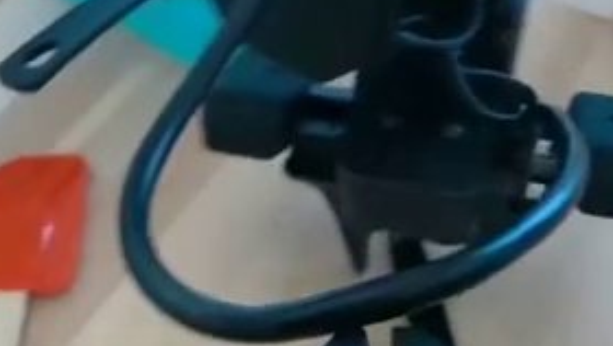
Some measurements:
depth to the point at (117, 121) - 41.9 centimeters
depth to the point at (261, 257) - 36.1 centimeters
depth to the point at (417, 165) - 23.3 centimeters
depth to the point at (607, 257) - 35.0 centimeters
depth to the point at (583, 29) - 44.2 centimeters
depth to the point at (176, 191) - 38.7 centimeters
